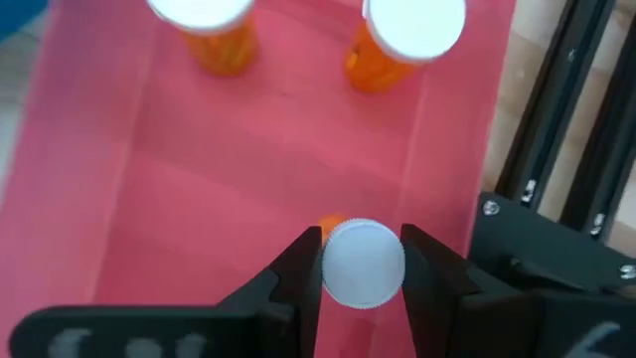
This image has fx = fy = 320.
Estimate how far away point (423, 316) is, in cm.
7.7
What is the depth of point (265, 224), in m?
0.194
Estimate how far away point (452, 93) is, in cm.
22.0
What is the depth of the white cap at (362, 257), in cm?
9.5
